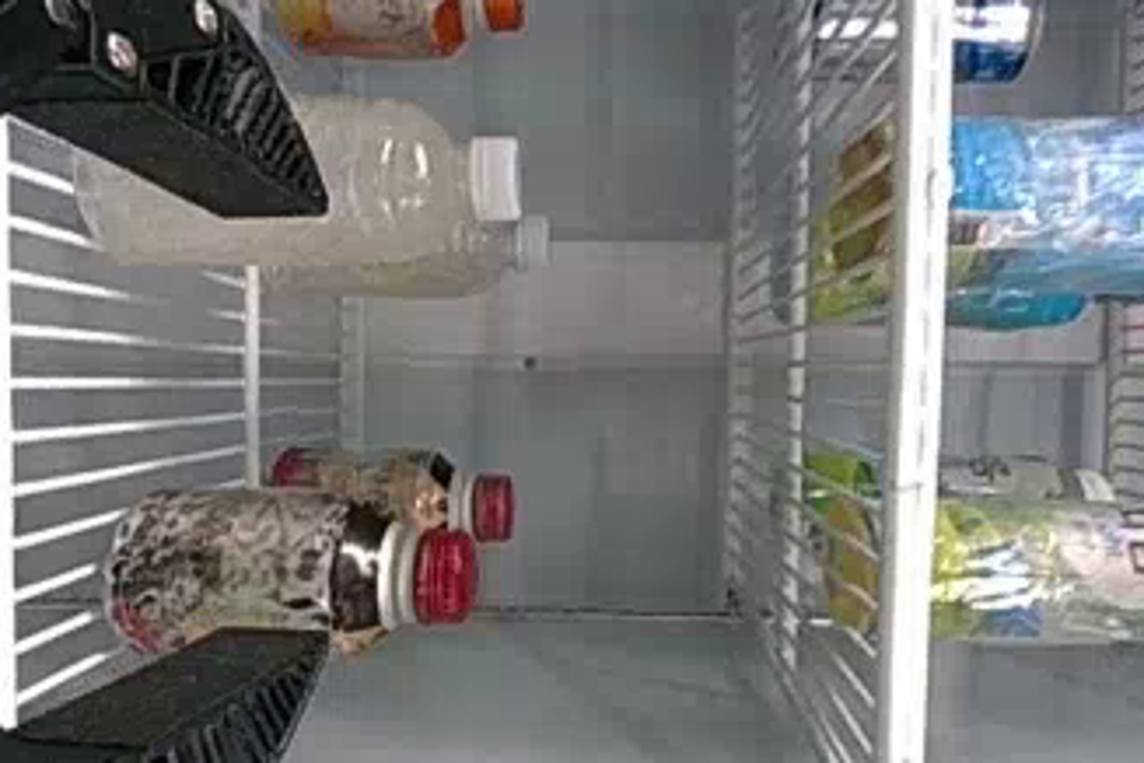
Am I right that the red cap near [446, 551] is wider than 4 cm? Yes or no?
=> No
